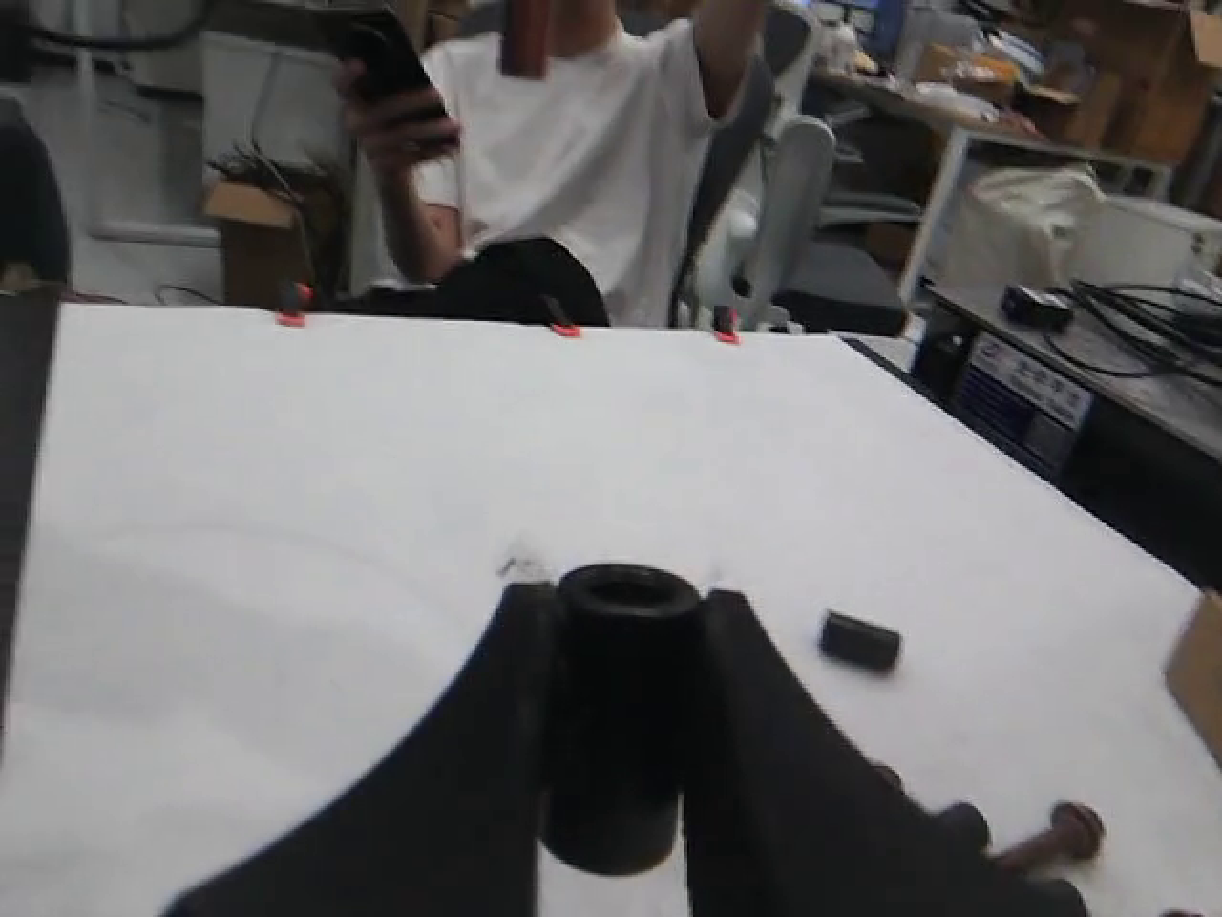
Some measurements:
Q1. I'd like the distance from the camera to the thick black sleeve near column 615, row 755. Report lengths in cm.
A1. 10.5 centimetres

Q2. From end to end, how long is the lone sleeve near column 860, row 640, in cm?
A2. 3.7 centimetres

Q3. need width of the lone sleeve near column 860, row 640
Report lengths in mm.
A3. 21 millimetres

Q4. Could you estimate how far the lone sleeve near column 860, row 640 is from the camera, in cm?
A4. 41.7 centimetres

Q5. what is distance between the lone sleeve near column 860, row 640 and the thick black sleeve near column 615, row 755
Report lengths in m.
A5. 0.335 metres

